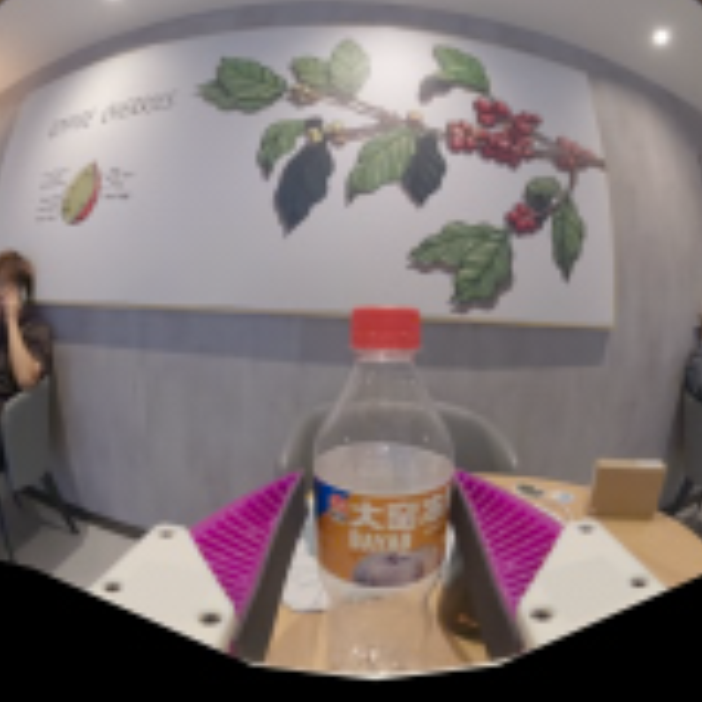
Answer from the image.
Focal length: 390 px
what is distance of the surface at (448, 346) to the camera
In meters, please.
1.314
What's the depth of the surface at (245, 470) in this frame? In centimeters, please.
136.9
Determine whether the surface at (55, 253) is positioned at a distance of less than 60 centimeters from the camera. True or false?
false
